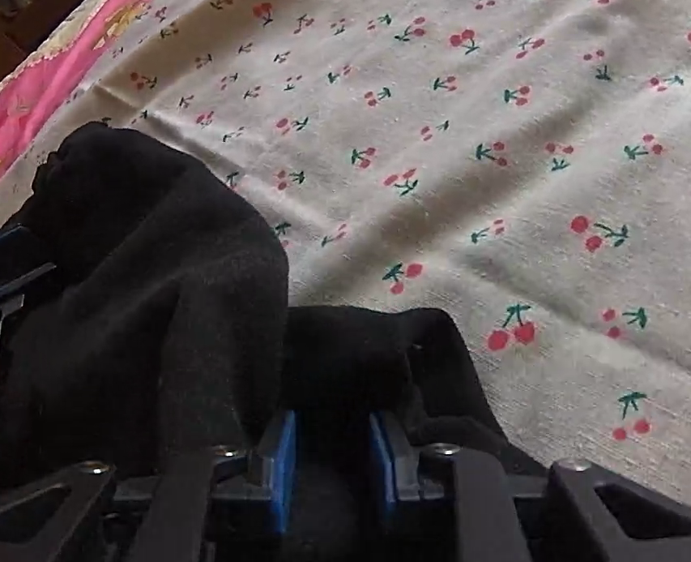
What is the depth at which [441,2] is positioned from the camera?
27.4cm

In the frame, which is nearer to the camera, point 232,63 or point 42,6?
point 232,63

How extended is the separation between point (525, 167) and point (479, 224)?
28 mm

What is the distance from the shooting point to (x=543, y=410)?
0.156 metres

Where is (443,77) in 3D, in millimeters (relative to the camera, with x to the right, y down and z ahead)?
(43, -88, 252)

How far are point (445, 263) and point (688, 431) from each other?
9.6 cm

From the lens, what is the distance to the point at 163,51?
363 mm

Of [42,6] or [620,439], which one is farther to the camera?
[42,6]

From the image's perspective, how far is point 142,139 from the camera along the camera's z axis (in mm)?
276

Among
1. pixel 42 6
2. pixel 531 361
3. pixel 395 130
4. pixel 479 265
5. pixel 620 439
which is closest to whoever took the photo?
pixel 620 439

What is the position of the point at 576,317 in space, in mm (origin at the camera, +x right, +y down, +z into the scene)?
(67, 10, 166)

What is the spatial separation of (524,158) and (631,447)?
110 millimetres

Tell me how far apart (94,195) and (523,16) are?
0.215 m

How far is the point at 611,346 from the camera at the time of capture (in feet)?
0.511

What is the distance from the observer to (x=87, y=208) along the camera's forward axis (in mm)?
270

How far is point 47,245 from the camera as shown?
28.8cm

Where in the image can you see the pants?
[169,255]

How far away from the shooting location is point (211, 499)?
8.1 cm
